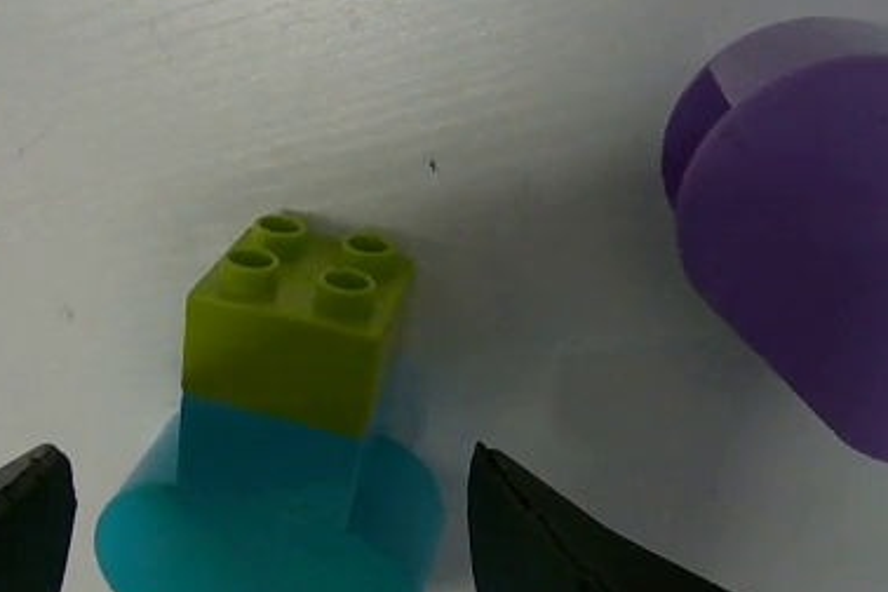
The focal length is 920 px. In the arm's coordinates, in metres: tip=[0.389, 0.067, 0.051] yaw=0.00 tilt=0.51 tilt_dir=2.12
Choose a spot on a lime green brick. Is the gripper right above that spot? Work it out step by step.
Lime green brick: at (294, 318)
Going straight down, the gripper lands at: (279, 454)
Gap right in the image ~ 0.002 m
Gap up in the image ~ 0.025 m
Image right, in the arm's axes = (cos(yaw), sin(yaw)) = (cos(0.00), sin(0.00)) = (1.000, 0.000)
Image up, in the arm's axes = (-sin(yaw), cos(yaw)) = (0.000, 1.000)
Move = gap right * image right + gap up * image up = 0.002 * (1.000, 0.000) + 0.025 * (0.000, 1.000) = (0.002, 0.025) m
New position = tip + move = (0.389, 0.067) + (0.002, 0.025) = (0.391, 0.092) m
Length of the move = sqrt(0.002**2 + 0.025**2) = 0.025 m
Lined up (within 0.02 m)? 0.025 >= 0.02, so no
